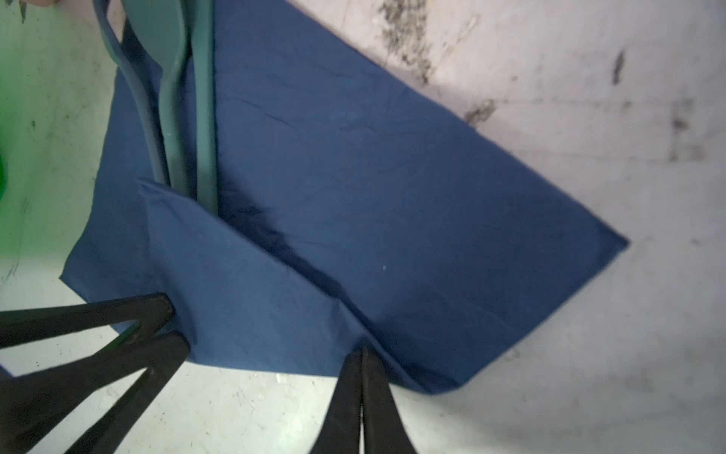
So how far is pixel (466, 119) from pixel (646, 375), in inches? Roughly is fine. Digits only. 3
farther from camera: pixel (466, 119) than pixel (258, 228)? Answer yes or no. no
Camera-to-pixel (546, 113) range, in inches? Roughly is fine. Digits only. 3
Report the depth value at pixel (104, 122). [inches] Roughly is fine. Digits only. 6
What is the depth value of pixel (315, 285), in inches? Roughly is fine. Digits only. 4
What's the distance to pixel (281, 218) from the camera position, in inches? Roughly is fine. Digits only. 4
